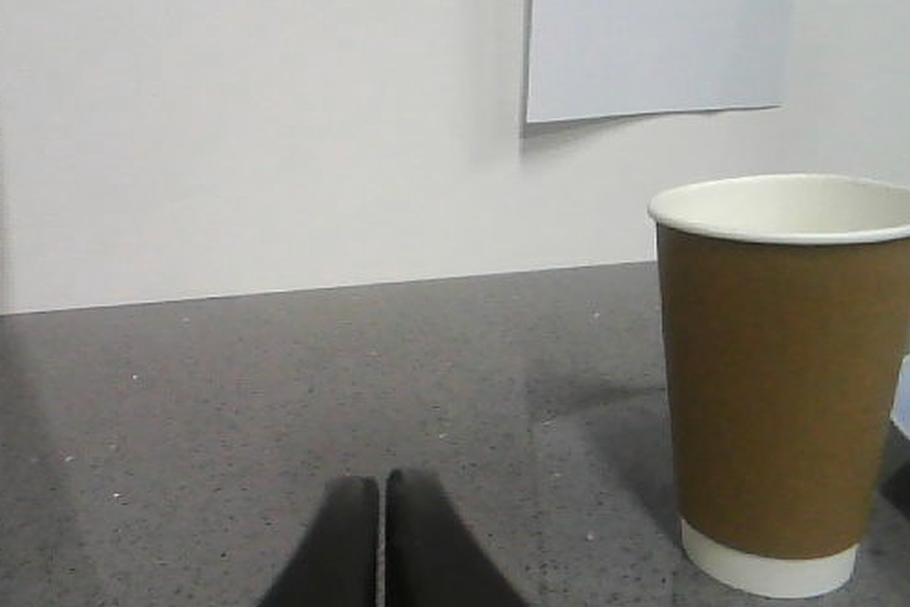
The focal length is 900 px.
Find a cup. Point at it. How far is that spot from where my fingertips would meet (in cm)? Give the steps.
Where the fingertips would meet: pixel (378, 528), depth ≈ 12.0 cm
Cup: pixel (792, 381), depth ≈ 28.3 cm
Forward = object depth - fingertip depth = 28.3 - 12.0 = 16.3 cm
Right of the fingertips ≈ 12.9 cm
Down from the fingertips ≈ -0.6 cm
Distance = √(forward² + right² + down²) = √(16.3² + 12.9² + (-0.6)²) = 20.8 cm
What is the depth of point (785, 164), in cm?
69.1
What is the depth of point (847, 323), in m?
0.270
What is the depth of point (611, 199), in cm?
69.3
